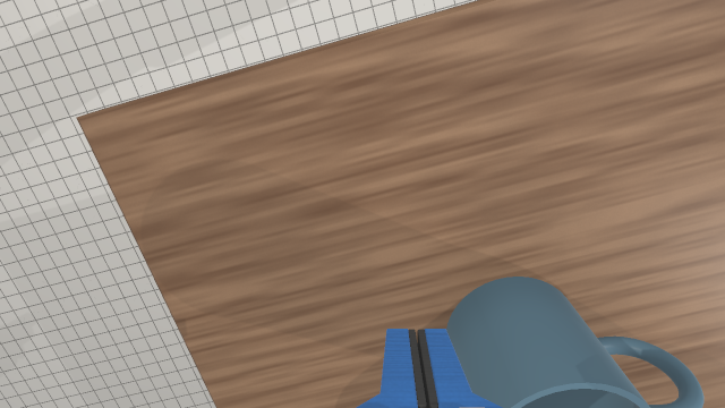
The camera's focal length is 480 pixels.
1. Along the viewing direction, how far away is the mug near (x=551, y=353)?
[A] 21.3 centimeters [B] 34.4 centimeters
[A]
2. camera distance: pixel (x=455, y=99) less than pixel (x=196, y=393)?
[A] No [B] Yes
[B]
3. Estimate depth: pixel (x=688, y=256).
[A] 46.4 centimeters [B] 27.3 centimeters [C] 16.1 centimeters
[B]
